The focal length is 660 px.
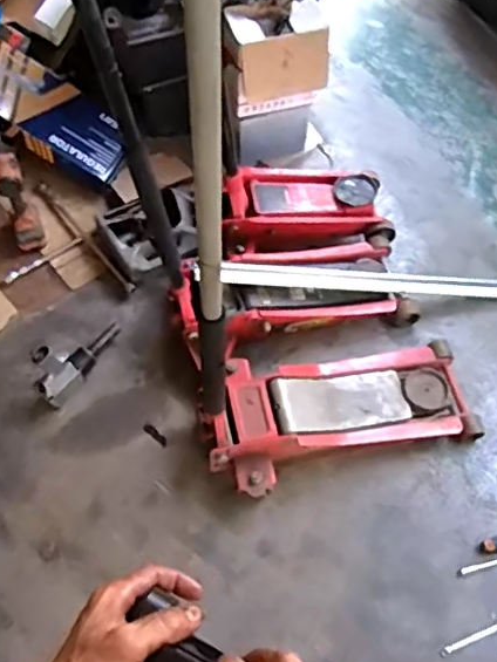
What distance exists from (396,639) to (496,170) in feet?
4.639

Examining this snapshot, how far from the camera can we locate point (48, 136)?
1846 millimetres

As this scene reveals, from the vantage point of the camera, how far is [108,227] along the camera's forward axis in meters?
1.770

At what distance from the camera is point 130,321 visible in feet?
5.710

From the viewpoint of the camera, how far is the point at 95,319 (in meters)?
1.744

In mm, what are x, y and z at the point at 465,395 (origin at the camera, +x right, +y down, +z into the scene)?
(540, 161, 1618)

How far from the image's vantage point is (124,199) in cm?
188.4

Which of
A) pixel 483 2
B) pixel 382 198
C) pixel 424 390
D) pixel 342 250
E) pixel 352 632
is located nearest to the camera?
pixel 352 632

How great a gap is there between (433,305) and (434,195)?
16.03 inches

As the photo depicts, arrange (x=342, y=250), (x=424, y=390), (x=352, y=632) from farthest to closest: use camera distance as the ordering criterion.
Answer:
1. (x=342, y=250)
2. (x=424, y=390)
3. (x=352, y=632)

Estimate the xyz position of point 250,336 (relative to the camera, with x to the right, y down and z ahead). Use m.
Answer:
(0.004, 0.015, 1.640)

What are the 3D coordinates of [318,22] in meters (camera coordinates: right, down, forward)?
(0.175, -0.771, 1.675)

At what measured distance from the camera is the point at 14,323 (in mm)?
1691

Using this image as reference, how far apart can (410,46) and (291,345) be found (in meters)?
1.307

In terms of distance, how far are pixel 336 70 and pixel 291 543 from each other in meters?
1.592

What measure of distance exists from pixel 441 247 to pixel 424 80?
2.421 ft

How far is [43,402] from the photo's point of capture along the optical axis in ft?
5.196

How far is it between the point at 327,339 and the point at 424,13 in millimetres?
1450

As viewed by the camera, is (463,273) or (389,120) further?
(389,120)

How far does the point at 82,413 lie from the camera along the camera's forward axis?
1583 millimetres

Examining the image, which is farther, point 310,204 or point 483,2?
point 483,2

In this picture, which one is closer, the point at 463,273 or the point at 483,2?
the point at 463,273

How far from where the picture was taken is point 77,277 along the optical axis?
5.893 feet
